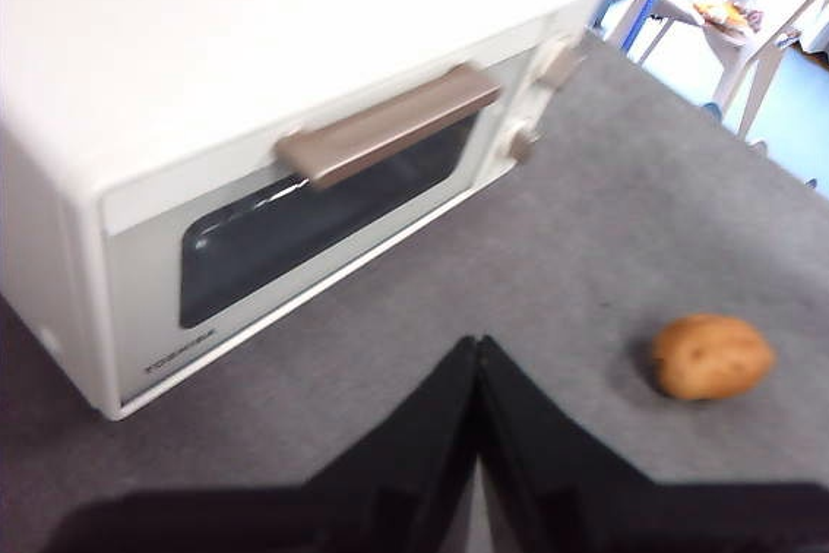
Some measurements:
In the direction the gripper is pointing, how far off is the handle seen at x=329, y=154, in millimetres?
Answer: 178
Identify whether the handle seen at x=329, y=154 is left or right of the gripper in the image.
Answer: left
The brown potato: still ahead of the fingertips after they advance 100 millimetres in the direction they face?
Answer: yes
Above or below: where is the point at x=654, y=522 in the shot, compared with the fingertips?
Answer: below
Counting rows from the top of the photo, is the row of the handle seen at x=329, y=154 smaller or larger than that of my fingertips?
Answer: smaller
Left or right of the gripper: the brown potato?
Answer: right
